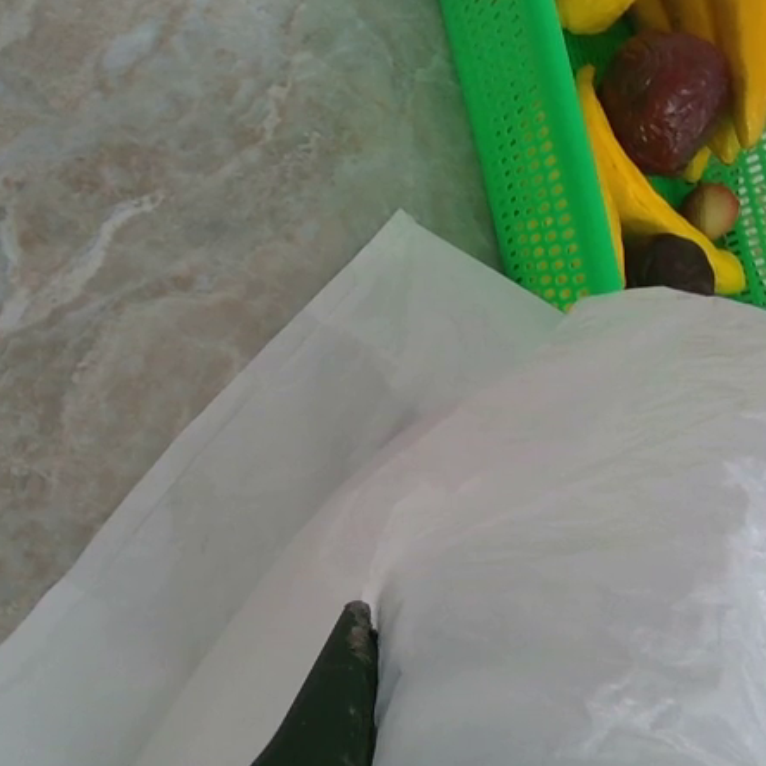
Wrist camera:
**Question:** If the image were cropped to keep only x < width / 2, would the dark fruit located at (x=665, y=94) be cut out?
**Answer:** Yes

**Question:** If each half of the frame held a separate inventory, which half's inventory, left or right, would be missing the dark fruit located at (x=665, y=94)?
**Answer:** Left

